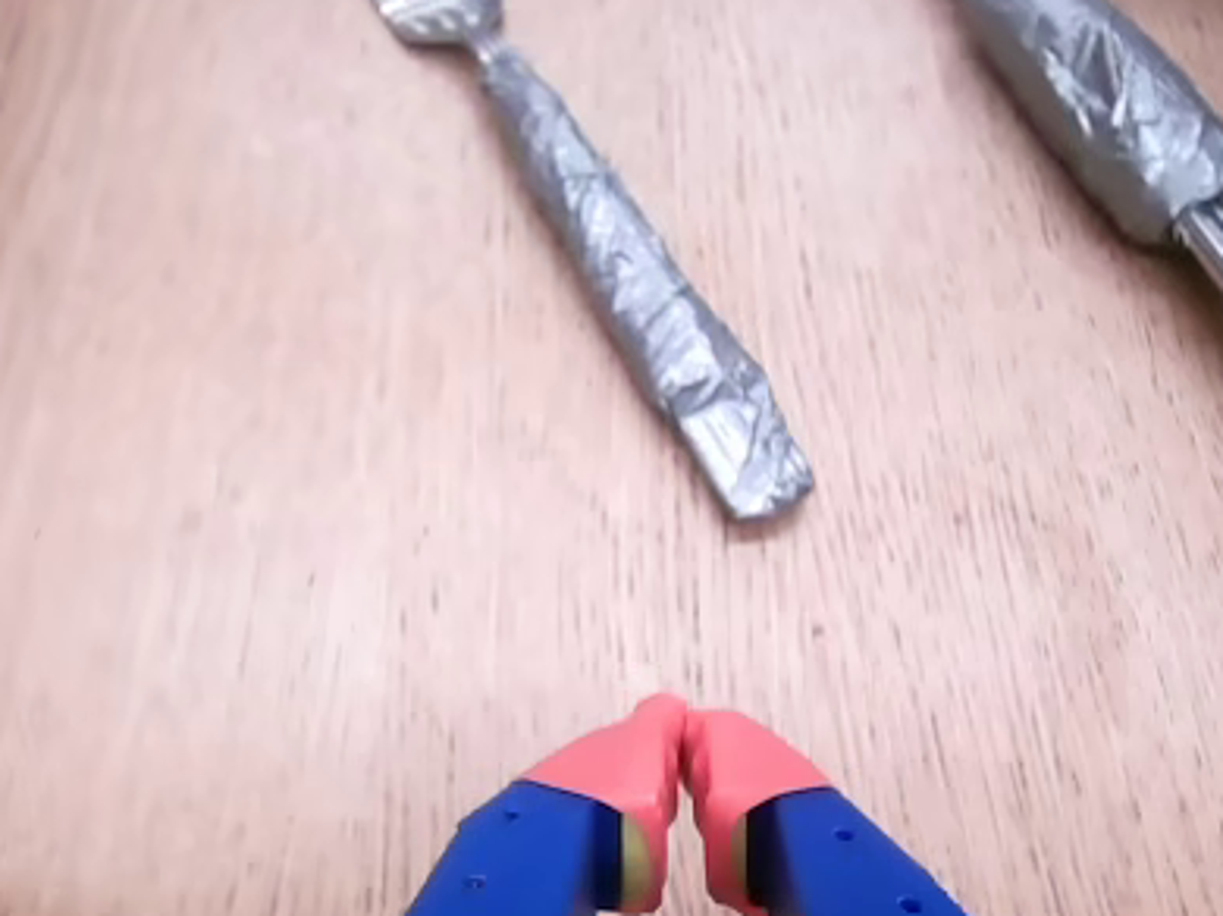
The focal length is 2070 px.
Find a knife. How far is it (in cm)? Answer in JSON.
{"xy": [1105, 95], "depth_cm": 24.8}
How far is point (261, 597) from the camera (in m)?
0.207
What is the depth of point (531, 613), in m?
0.208
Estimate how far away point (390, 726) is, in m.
0.197
